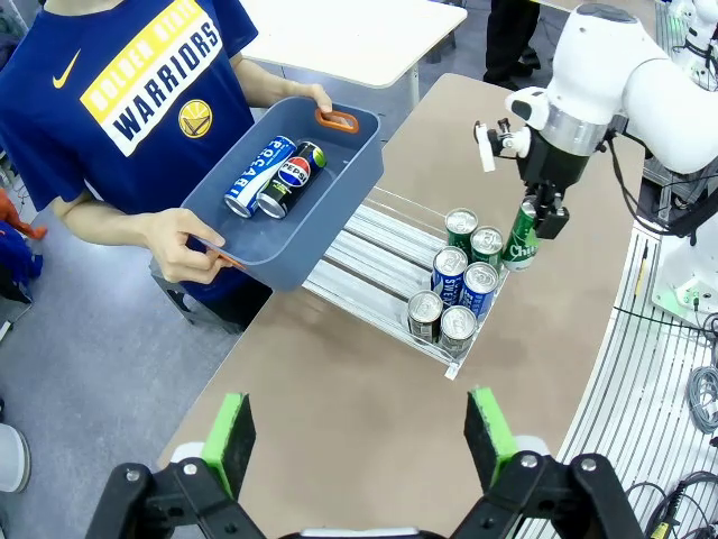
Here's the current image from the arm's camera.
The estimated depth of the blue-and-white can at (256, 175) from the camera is 22.6 inches.
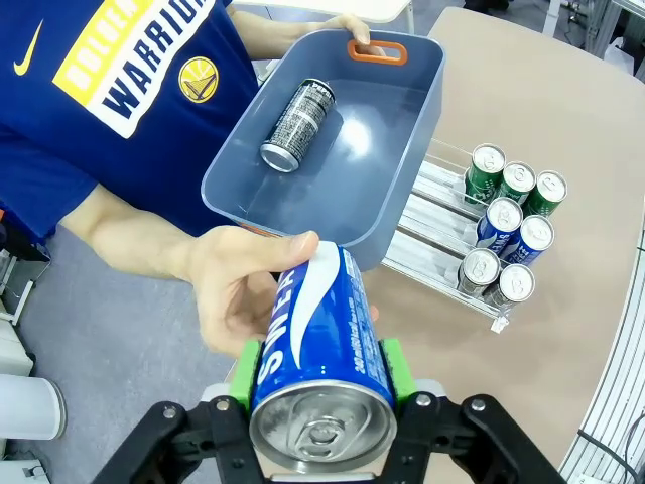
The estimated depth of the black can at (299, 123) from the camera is 17.8 inches.
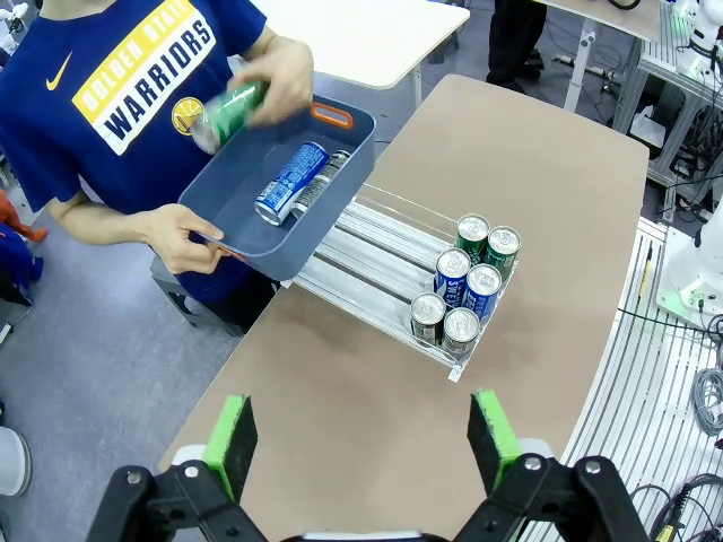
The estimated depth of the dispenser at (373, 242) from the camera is 31.3 inches.
